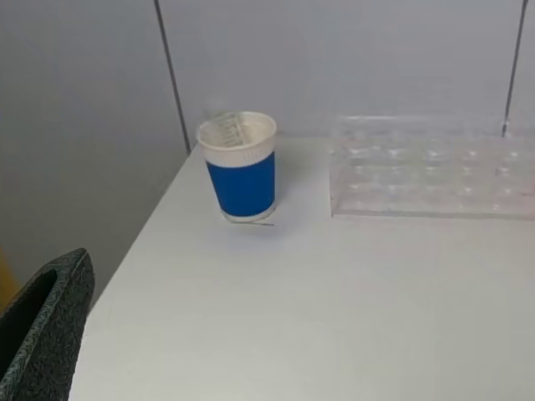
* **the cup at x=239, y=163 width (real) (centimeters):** 6.7
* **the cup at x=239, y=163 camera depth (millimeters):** 552
